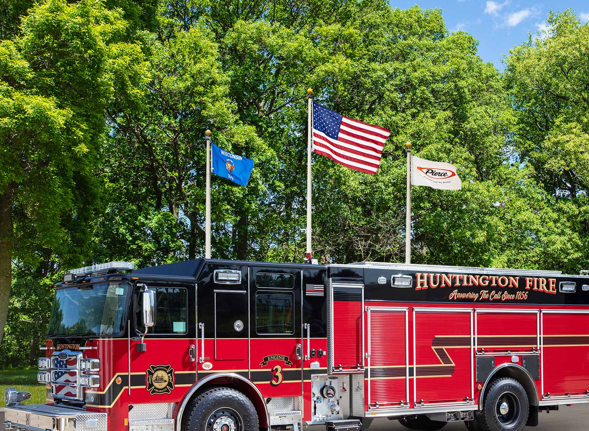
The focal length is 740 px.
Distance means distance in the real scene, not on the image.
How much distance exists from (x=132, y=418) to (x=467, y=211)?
25.6 metres

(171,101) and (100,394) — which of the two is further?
(171,101)

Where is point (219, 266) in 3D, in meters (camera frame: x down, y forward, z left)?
(0.75, 10.77, 1.09)

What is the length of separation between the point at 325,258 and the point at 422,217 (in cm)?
479

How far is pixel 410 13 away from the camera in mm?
39400

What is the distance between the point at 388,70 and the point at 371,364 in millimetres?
25176

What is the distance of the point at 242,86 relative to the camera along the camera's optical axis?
35.2 m

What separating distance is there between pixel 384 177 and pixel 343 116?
479 inches

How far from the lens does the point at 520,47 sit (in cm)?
4825

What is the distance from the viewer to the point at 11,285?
32.1 m

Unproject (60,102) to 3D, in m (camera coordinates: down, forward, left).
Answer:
(-3.69, 24.38, 7.62)

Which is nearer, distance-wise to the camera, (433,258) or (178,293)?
(178,293)

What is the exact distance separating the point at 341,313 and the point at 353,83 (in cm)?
2547

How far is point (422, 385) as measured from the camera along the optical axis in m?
12.3

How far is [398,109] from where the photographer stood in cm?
3507

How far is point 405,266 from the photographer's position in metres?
12.3

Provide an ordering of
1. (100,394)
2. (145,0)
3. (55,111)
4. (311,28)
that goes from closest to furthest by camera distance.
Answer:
(100,394) → (55,111) → (145,0) → (311,28)

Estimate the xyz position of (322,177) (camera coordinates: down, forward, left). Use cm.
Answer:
(-174, 3402, -129)

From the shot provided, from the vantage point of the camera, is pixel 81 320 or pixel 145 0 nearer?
pixel 81 320

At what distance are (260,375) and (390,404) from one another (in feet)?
7.93

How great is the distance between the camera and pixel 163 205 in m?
34.9

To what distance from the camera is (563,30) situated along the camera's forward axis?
43.2m

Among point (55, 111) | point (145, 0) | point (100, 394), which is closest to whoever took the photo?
point (100, 394)
